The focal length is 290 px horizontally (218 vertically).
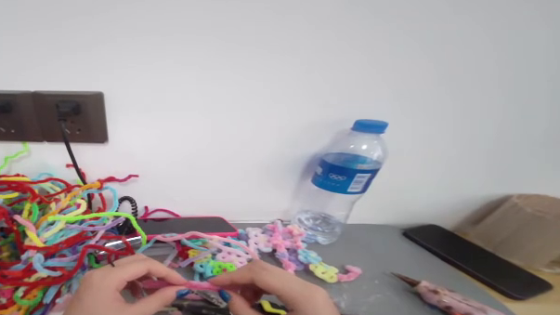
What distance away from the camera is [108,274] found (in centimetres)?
18.5

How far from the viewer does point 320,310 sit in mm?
222

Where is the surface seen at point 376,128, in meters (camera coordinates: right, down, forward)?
(0.094, -0.039, 0.402)

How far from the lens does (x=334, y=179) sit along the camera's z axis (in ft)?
1.342

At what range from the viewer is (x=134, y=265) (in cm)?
20.2

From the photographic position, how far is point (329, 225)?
1.655 ft

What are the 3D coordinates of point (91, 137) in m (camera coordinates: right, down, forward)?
(-0.223, -0.040, 0.317)

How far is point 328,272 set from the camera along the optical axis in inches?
15.17

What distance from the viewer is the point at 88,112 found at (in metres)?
0.308

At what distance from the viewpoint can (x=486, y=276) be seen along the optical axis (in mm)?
519

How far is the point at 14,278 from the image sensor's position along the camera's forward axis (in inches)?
7.85

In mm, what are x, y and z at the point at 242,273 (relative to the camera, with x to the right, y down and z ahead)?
(-26, 126, 235)
